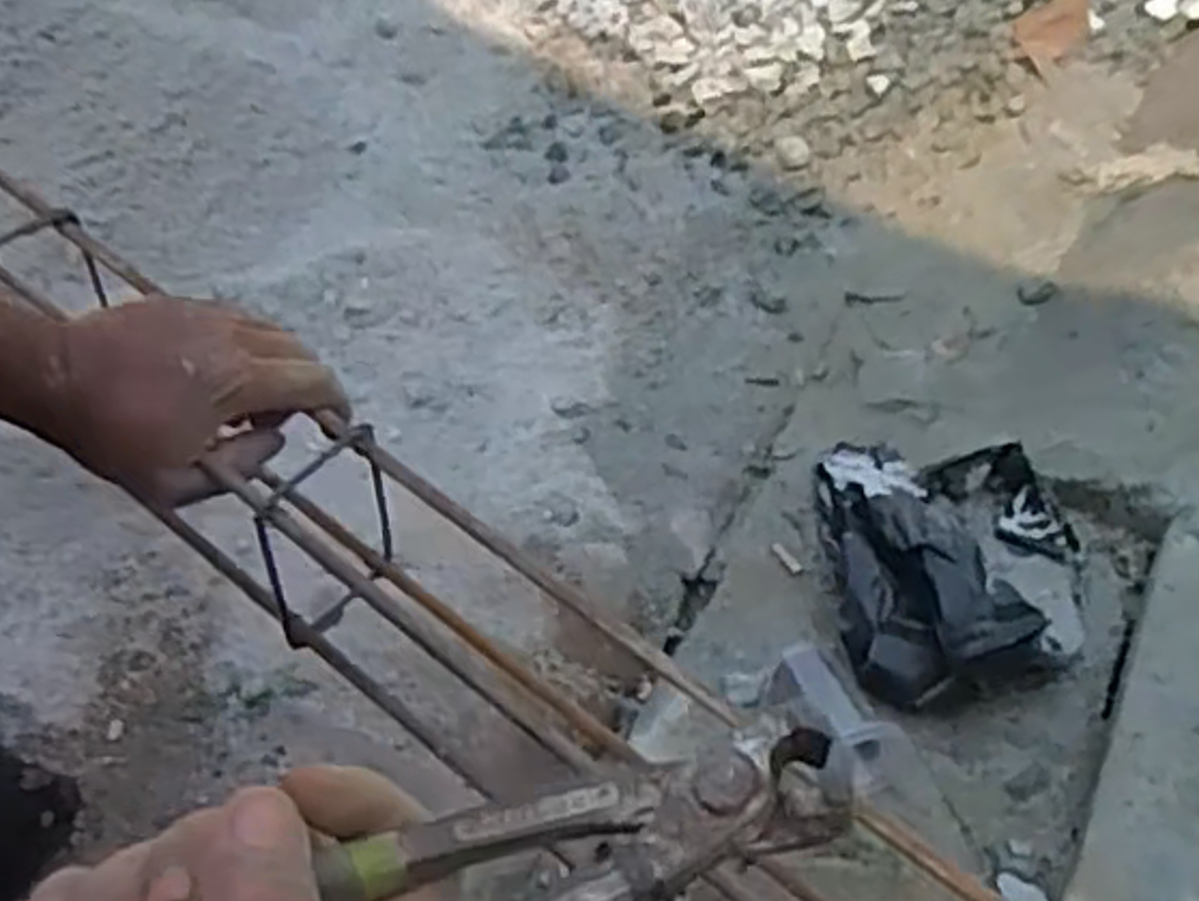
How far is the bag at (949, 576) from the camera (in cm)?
88.1
